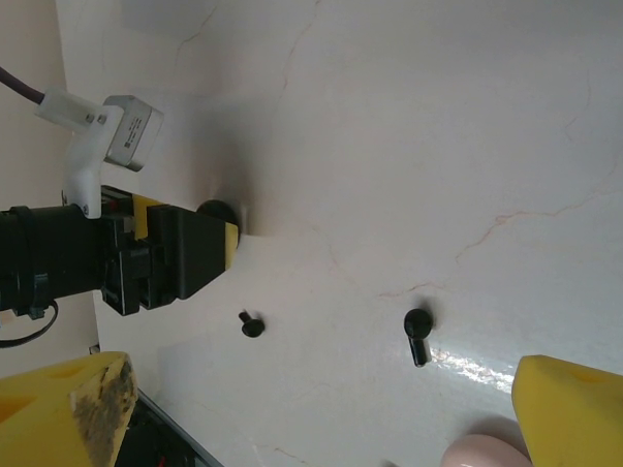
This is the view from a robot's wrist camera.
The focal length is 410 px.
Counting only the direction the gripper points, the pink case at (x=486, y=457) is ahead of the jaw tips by 4.4 cm.
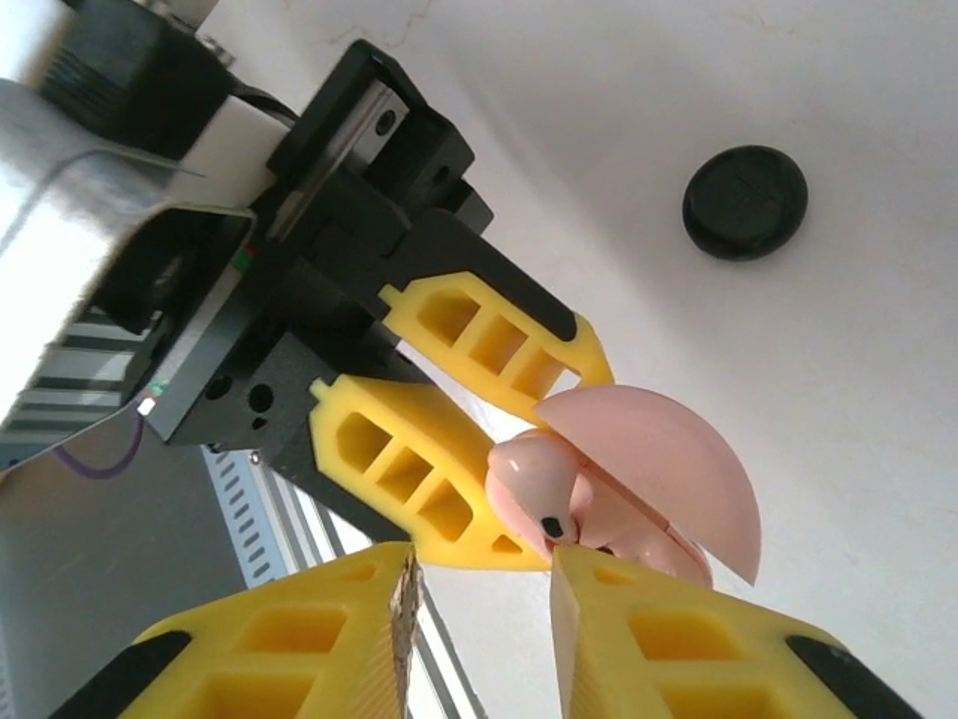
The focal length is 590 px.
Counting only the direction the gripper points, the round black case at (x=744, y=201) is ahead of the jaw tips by 18.0 cm.
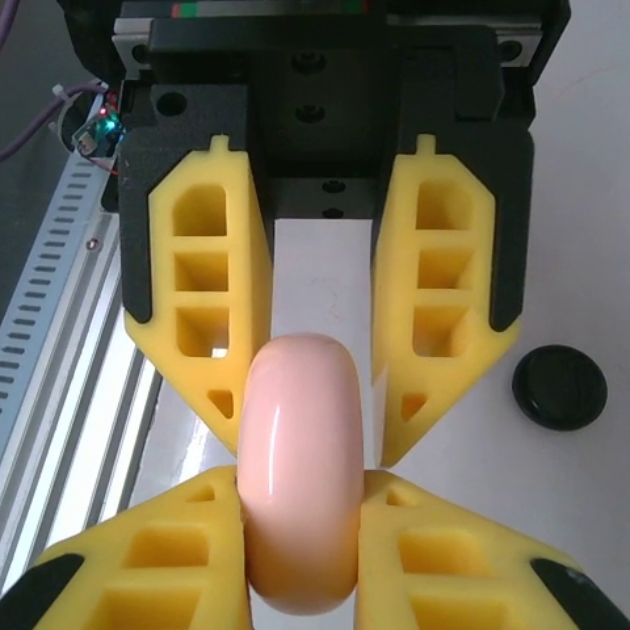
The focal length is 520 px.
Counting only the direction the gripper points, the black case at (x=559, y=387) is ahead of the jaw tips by 16.8 cm.
